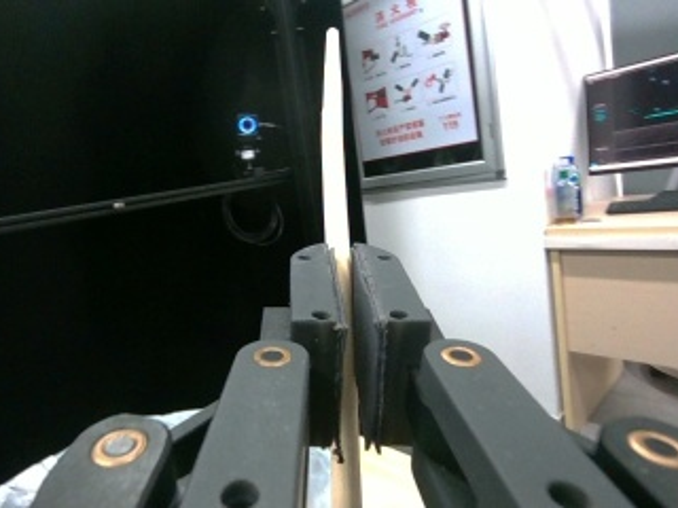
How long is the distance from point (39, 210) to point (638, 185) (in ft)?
6.99

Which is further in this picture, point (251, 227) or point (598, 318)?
point (251, 227)

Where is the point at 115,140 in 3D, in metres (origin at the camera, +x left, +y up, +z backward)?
(0.664, 0.337, -1.313)

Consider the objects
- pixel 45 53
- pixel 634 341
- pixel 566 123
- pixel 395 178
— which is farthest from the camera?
pixel 395 178

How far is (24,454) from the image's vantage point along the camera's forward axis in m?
1.19

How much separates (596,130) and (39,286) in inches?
73.02

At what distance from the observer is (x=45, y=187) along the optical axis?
1.18 meters

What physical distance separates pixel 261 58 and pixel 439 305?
1150 mm

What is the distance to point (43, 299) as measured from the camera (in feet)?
3.95

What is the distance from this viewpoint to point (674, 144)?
5.043 feet

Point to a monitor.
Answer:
(670, 104)

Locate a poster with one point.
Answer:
(414, 81)

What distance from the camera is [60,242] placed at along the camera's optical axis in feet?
4.02

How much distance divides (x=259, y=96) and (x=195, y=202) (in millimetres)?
454

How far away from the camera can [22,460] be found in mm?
1191

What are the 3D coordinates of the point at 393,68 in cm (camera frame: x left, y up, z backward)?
(-19.1, 67.1, -168.1)

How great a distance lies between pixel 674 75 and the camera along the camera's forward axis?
1.49 m

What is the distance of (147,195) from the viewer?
1370 mm

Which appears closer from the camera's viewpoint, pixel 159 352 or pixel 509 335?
pixel 159 352
